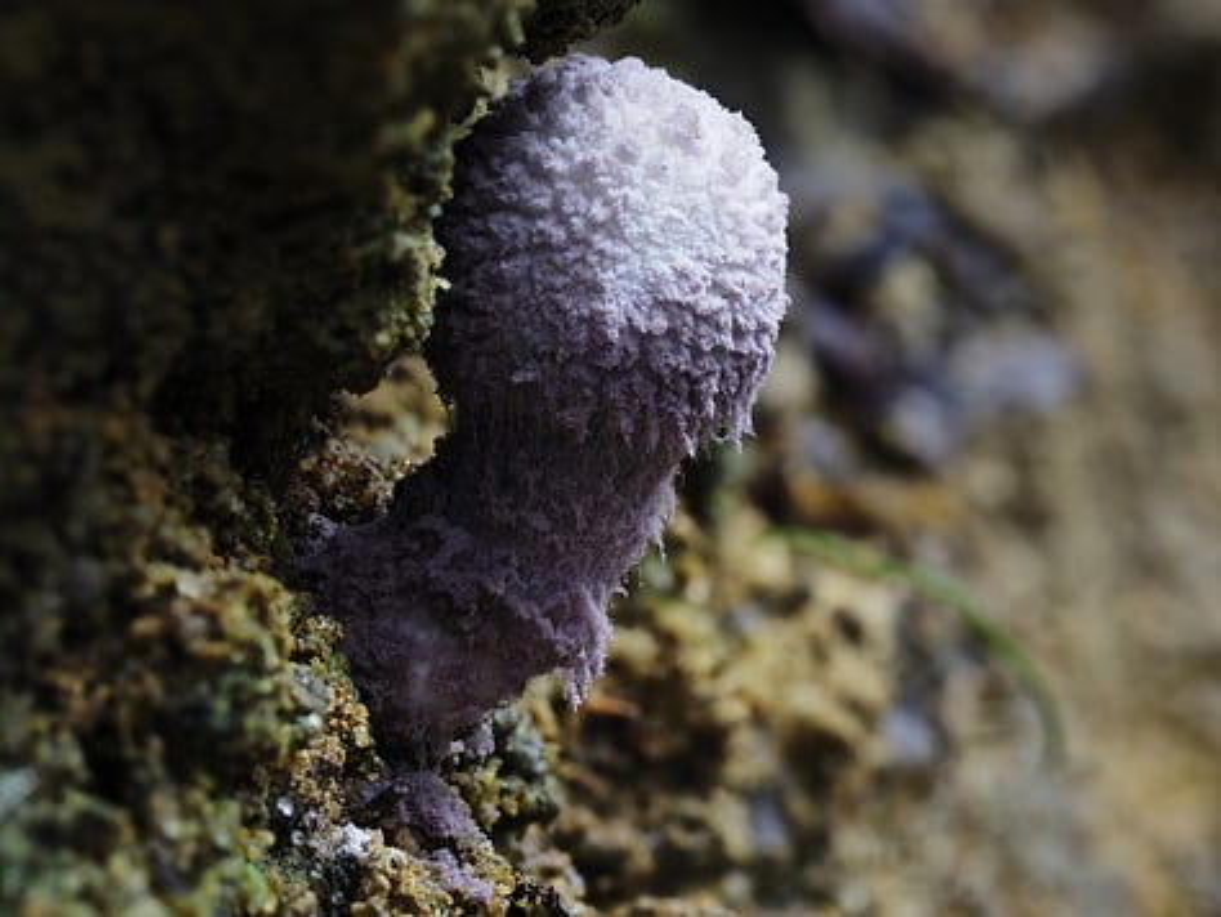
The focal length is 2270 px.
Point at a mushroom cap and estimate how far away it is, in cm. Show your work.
Location: (609, 261)
Edge pixels: (604, 60), (614, 436)
Apparent span = sqrt((614 - 604)**2 + (436 - 60)**2) = 376 px
True span ~ 1.3 cm
Distance = focal length * true span / apparent span = 2270 * 1.3 / 376 = 7.8 cm
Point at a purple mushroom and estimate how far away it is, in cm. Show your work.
Location: (560, 387)
Edge pixels: (410, 758), (683, 88)
Apparent span = sqrt((683 - 410)**2 + (758 - 88)**2) = 723 px
True span ~ 2.5 cm
Distance = focal length * true span / apparent span = 2270 * 2.5 / 723 = 7.8 cm
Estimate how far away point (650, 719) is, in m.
0.114
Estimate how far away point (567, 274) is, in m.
0.077
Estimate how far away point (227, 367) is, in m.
0.074
